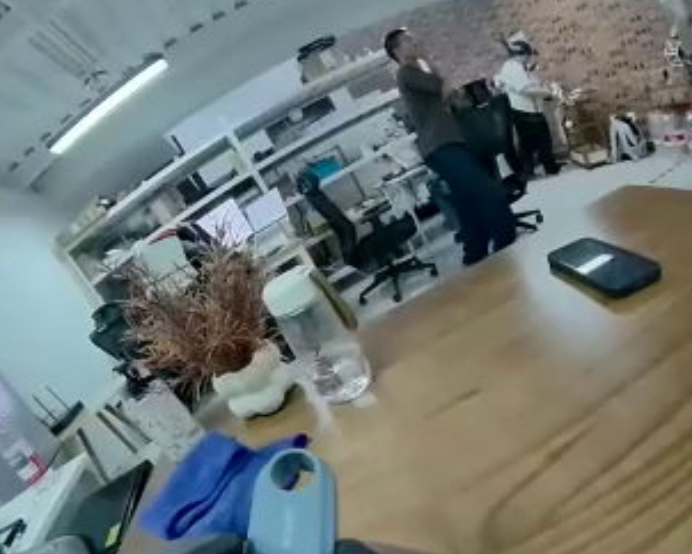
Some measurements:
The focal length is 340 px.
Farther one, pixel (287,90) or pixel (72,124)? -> Pixel (287,90).
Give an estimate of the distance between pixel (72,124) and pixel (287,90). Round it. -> 204 centimeters.
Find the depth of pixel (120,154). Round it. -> 308 centimeters.
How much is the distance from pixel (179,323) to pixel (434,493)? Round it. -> 32 centimeters.
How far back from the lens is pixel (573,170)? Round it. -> 333 centimeters.
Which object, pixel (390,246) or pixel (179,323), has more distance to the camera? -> Pixel (390,246).
